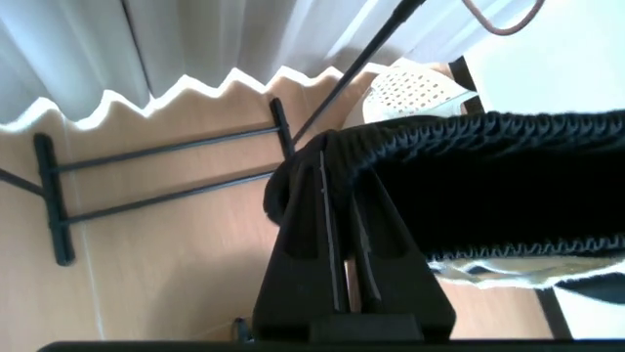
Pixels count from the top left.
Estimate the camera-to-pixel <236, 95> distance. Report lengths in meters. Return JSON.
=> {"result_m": 1.159}
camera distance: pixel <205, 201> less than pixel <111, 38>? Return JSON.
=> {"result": false}
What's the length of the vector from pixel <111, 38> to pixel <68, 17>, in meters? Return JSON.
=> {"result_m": 0.084}
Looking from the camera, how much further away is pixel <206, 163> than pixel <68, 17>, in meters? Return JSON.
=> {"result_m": 0.421}
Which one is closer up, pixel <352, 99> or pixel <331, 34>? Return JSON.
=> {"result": "pixel <331, 34>"}
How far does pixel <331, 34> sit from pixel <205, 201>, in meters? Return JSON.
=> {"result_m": 0.660}
